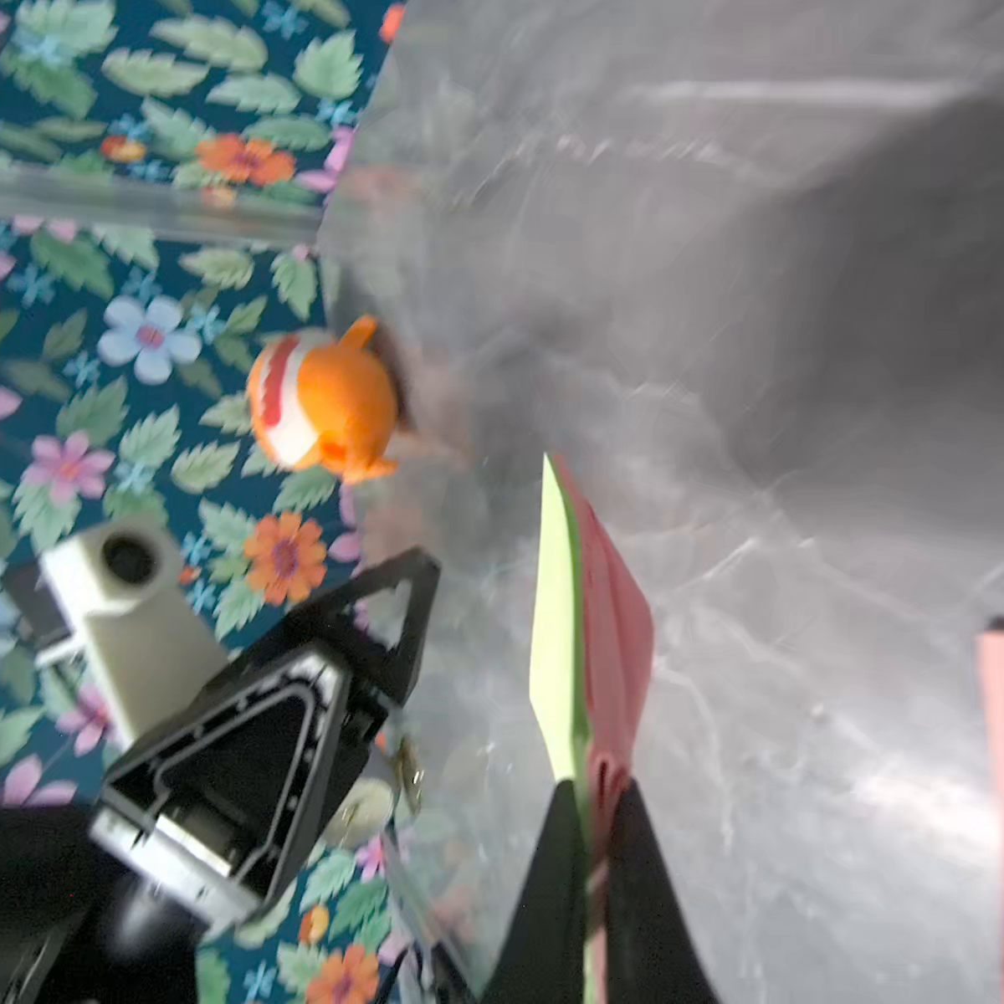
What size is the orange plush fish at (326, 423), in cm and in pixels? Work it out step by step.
Actual span ≈ 13.8 cm
Edge pixels: (304, 332), (340, 476)
Span in pixels = √((340 − 304)² + (476 − 332)²) = 148 px
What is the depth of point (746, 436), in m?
0.185
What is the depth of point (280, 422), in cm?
48.9
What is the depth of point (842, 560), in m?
0.162
